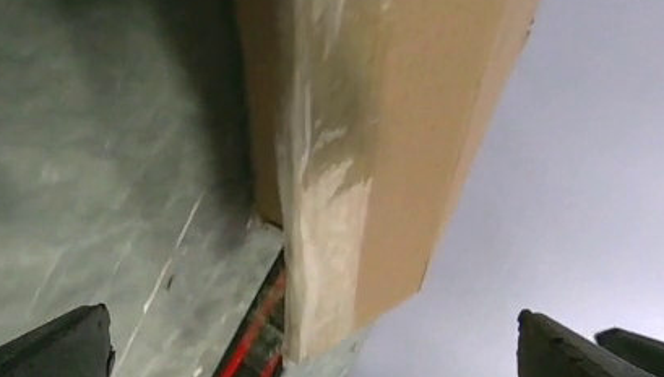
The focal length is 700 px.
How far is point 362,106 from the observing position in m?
0.173

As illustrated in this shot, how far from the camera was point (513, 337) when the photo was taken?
0.851 m

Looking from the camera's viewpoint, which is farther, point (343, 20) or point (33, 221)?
point (33, 221)

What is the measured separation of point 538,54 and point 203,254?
719 millimetres

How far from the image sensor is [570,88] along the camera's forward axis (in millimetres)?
883

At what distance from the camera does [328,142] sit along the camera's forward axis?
169 mm

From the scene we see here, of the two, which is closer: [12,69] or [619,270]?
[12,69]

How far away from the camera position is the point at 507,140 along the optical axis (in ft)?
2.919

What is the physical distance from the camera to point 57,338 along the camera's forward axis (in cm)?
12.1

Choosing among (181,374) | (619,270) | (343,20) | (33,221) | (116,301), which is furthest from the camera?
(619,270)

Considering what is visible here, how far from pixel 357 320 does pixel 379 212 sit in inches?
2.67

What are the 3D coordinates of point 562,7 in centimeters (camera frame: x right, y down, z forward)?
(29.3, -22.8, 90.1)

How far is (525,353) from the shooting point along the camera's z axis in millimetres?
139

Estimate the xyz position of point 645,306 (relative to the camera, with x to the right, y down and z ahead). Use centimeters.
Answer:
(37.6, 14.1, 82.4)

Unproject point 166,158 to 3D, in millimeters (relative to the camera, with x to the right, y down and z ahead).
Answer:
(-52, -9, 223)

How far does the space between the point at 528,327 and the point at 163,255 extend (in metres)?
0.150

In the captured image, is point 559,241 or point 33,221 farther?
point 559,241

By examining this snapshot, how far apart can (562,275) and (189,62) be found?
73.1cm

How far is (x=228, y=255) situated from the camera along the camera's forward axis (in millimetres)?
306

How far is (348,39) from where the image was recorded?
0.150 meters

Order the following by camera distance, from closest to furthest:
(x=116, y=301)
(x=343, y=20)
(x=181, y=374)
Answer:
(x=343, y=20) < (x=116, y=301) < (x=181, y=374)

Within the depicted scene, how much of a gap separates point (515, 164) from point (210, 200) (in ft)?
2.221
